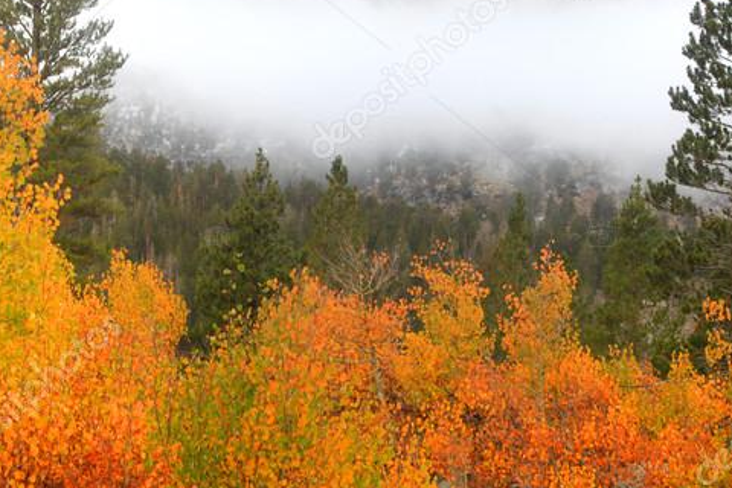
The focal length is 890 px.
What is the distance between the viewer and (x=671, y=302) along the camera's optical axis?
138ft

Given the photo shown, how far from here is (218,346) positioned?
13.3 m

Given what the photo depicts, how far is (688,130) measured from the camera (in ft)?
118

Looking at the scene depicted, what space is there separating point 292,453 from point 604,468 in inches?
692

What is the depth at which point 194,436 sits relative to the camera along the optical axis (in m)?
12.6

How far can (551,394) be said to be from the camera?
112 feet

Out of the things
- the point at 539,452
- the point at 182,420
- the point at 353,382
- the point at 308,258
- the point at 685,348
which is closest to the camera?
the point at 182,420

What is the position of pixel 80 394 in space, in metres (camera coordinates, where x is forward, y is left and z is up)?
(11.94, 3.81, -1.98)

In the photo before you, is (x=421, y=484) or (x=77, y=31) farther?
(x=77, y=31)

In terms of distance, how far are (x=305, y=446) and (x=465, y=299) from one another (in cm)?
3425

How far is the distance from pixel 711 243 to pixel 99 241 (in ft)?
79.5

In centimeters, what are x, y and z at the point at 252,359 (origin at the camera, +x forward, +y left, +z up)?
(1281, 163, -161)

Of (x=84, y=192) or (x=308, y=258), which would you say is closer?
(x=84, y=192)

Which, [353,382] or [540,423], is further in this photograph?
[540,423]

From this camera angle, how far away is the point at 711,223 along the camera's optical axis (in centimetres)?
3483

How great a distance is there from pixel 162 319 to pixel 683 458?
34441mm

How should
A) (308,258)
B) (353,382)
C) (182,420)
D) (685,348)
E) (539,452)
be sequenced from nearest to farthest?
(182,420)
(353,382)
(539,452)
(685,348)
(308,258)

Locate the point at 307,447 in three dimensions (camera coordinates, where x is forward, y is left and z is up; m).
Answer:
(12.76, 0.84, -2.81)

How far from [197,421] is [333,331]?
30.6 metres

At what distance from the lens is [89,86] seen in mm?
36660

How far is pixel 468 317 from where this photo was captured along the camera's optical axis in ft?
150

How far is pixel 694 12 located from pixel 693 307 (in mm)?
12238

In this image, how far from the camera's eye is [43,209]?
1544cm
